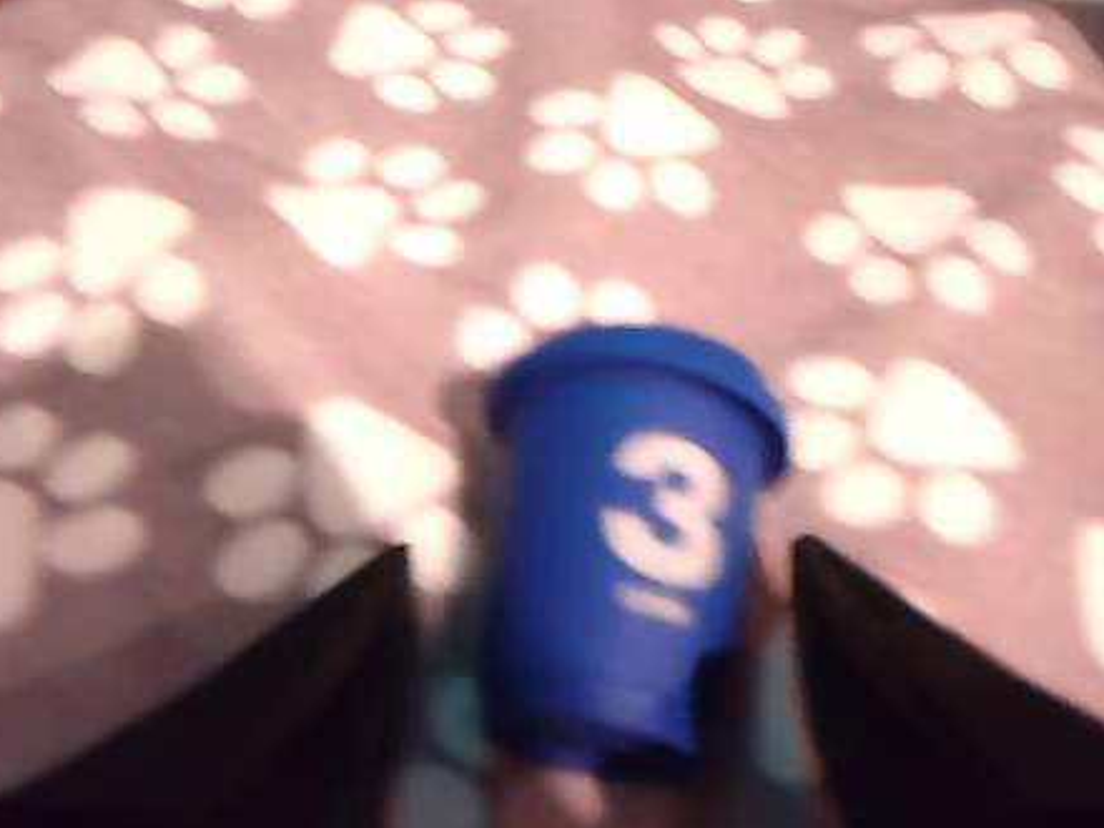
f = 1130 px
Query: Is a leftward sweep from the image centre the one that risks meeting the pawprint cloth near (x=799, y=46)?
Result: No
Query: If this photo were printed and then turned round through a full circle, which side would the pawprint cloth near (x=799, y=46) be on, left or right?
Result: Right
